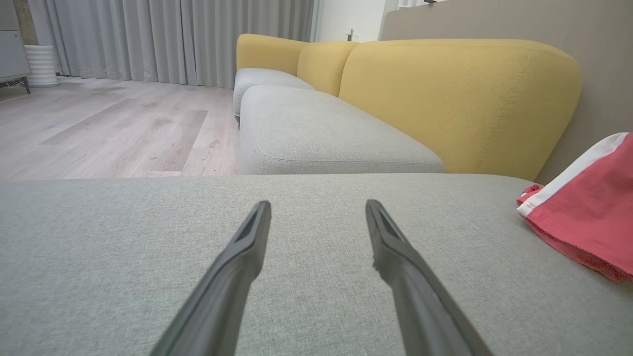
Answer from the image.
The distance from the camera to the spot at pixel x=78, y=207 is 0.244 m.
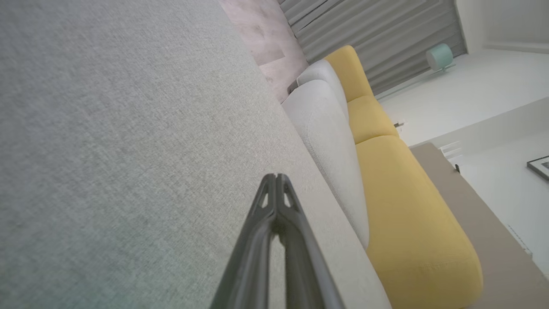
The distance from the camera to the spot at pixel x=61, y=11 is 0.116 m.
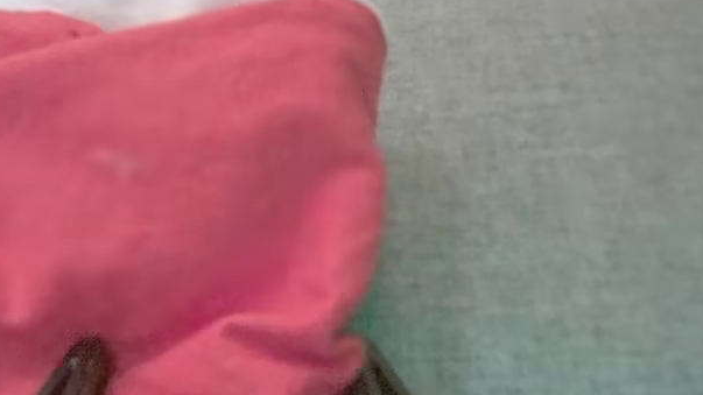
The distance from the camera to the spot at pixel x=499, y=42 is 0.151 m.
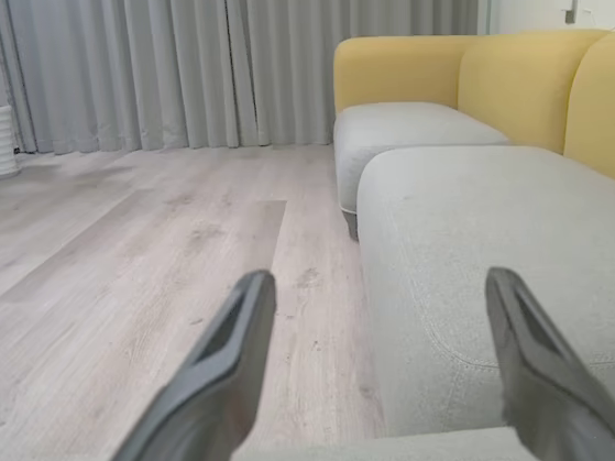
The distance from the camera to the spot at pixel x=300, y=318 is 1.316 m.
